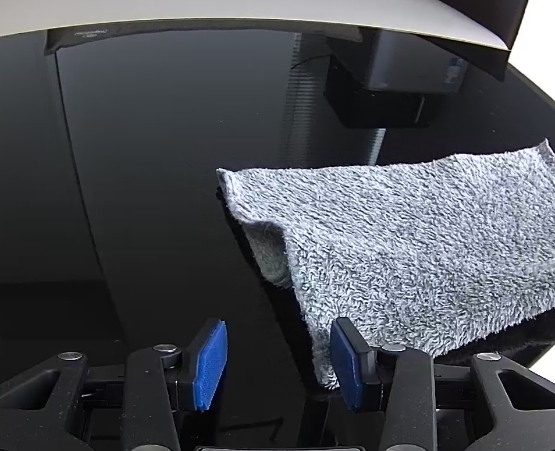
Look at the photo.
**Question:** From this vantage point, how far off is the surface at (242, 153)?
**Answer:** about 28.4 cm

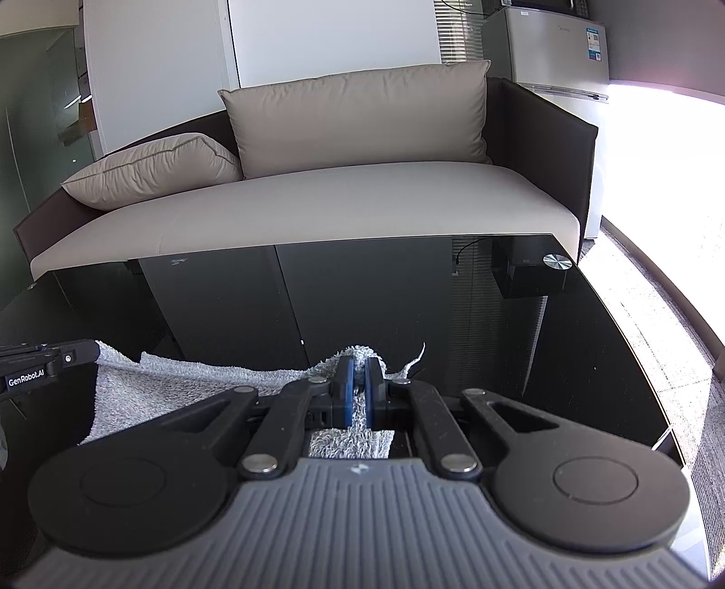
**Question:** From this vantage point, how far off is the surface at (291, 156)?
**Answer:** about 112.1 cm

